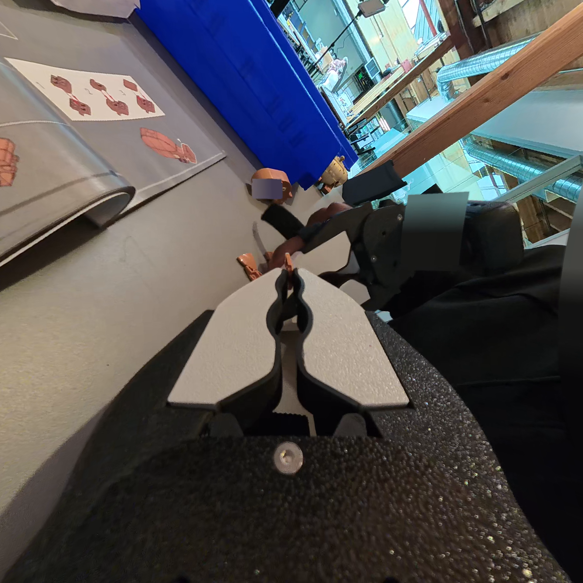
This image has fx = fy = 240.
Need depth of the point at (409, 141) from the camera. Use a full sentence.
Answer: The point at (409, 141) has a depth from the camera of 1.529 meters.
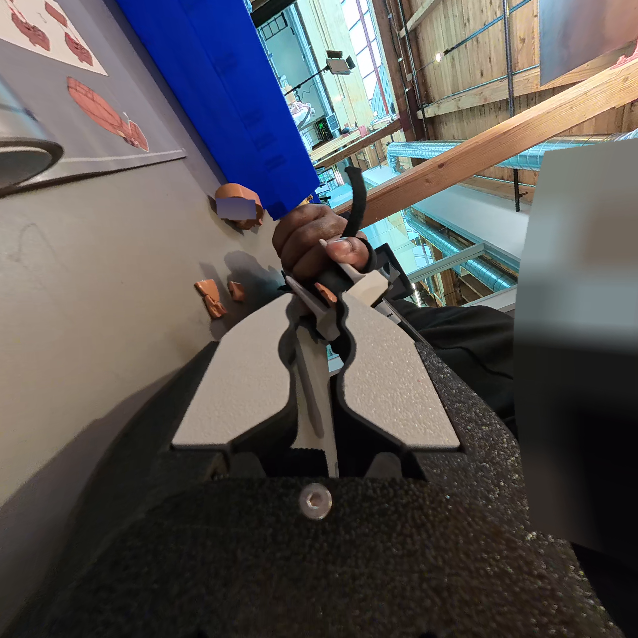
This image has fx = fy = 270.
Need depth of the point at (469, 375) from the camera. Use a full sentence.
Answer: The point at (469, 375) has a depth from the camera of 0.327 meters.
